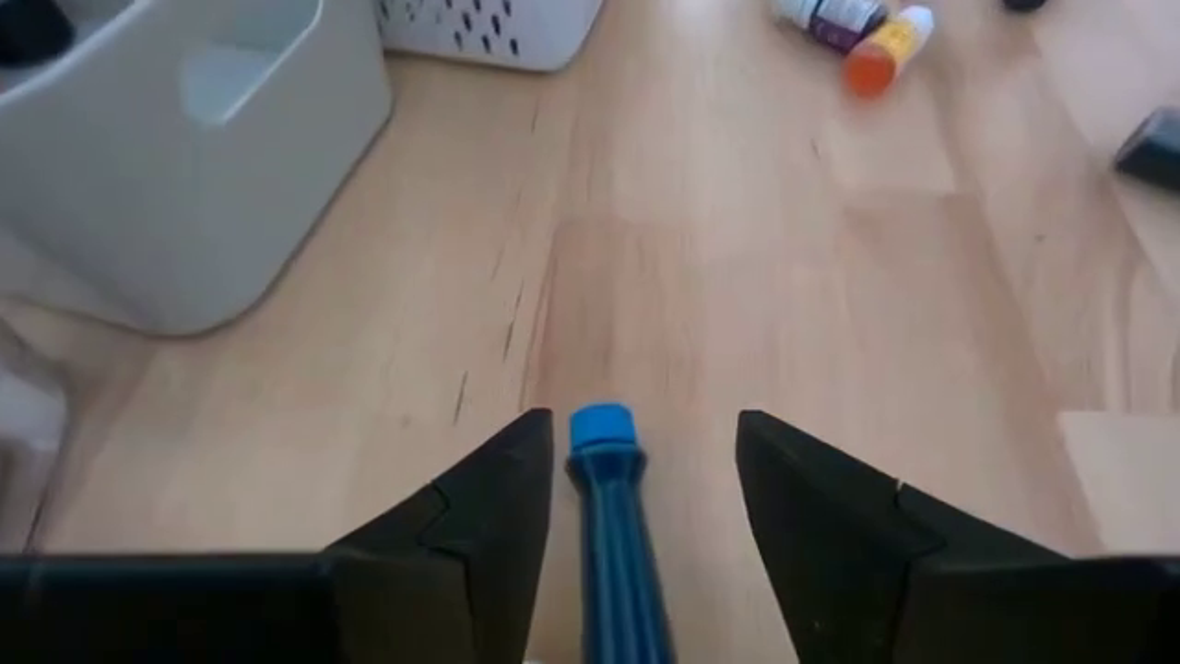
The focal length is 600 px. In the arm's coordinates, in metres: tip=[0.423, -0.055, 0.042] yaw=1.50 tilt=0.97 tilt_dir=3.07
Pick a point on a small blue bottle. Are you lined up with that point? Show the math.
Small blue bottle: at (614, 517)
Spot straight below the gripper: (641, 498)
Gap right in the image ≈ -0.006 m
Gap up in the image ≈ -0.004 m
Image right, in the arm's axes = (cos(yaw), sin(yaw)) = (cos(1.50), sin(1.50)) = (0.071, 0.997)
Image up, in the arm's axes = (-sin(yaw), cos(yaw)) = (-0.997, 0.071)
Move = gap right × image right + gap up × image up = -0.006 × (0.071, 0.997) + (-0.004) × (-0.997, 0.071) = (0.004, -0.006) m
Goal = tip + move = (0.423, -0.055) + (0.004, -0.006) = (0.427, -0.061) m
Distance to move = √(0.004² + (-0.006)²) = 0.007 m
Lined up (within 0.02 m)? 0.007 < 0.02, so yes
